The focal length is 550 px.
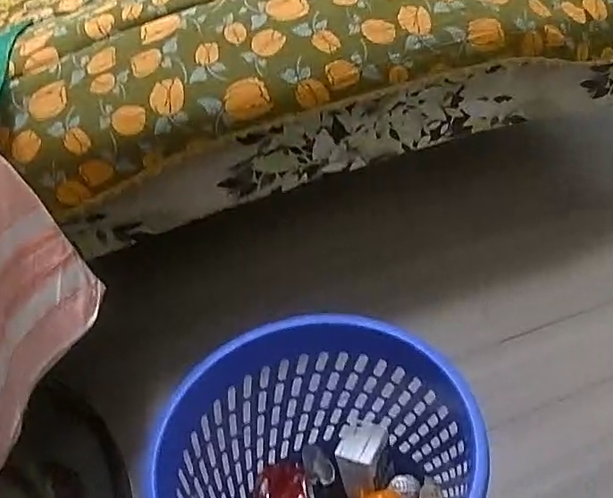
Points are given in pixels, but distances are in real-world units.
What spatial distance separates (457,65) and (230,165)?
318mm

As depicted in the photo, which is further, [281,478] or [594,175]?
[594,175]

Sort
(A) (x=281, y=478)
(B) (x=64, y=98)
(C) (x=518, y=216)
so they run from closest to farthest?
1. (A) (x=281, y=478)
2. (B) (x=64, y=98)
3. (C) (x=518, y=216)

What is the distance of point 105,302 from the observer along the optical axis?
91.5 cm

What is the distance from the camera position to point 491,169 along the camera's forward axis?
1008mm

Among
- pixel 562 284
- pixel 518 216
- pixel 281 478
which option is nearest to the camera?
pixel 281 478

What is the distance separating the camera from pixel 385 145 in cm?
78.7

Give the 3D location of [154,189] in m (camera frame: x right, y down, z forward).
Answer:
(-0.204, -0.085, 0.724)

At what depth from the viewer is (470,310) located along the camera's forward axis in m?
0.758

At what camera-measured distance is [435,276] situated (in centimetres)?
82.0

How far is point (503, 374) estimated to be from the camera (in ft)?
2.198

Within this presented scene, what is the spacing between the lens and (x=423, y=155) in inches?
42.39

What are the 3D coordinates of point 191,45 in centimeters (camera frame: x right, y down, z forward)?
(-13.3, -24.1, 60.0)

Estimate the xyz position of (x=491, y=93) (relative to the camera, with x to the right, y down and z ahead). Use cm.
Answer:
(26.3, -24.0, 76.1)

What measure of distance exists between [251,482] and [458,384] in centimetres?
25.3

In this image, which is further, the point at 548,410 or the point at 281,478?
the point at 548,410

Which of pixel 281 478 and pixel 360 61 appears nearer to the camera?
pixel 281 478

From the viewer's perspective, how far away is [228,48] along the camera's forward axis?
0.598 meters

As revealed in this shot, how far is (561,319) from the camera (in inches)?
28.27

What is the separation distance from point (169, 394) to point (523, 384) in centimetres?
48.4

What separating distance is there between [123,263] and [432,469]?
0.706 metres

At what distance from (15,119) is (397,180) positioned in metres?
0.676

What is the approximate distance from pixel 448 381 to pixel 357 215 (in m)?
0.588
